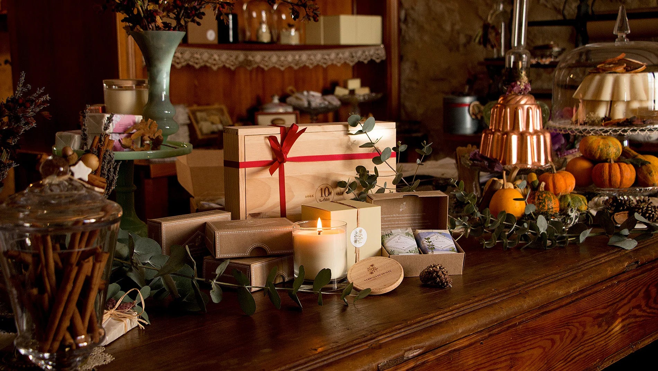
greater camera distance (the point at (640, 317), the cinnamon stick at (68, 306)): the point at (640, 317)
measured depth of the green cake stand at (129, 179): 1.50m
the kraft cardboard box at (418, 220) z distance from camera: 1.46m
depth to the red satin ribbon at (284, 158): 1.43m
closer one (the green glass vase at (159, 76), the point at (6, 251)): the point at (6, 251)
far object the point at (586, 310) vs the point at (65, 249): the point at (586, 310)
